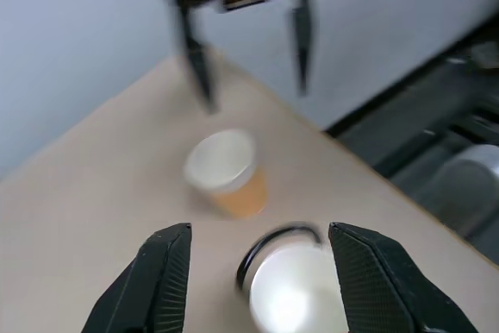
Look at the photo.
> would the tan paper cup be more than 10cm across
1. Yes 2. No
2.
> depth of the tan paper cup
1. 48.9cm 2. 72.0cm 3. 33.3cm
3.
